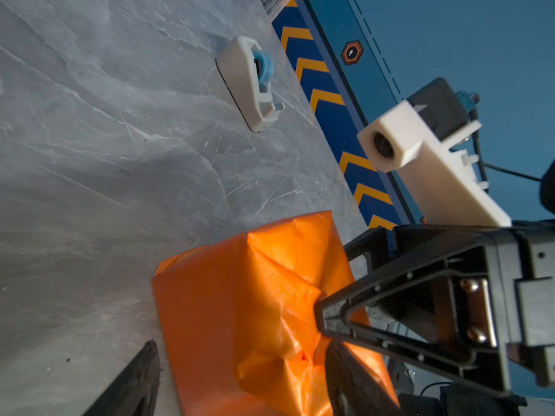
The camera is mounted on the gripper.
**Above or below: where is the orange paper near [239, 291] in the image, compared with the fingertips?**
above

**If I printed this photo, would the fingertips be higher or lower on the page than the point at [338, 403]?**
higher

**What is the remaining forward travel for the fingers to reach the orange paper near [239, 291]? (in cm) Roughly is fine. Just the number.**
4

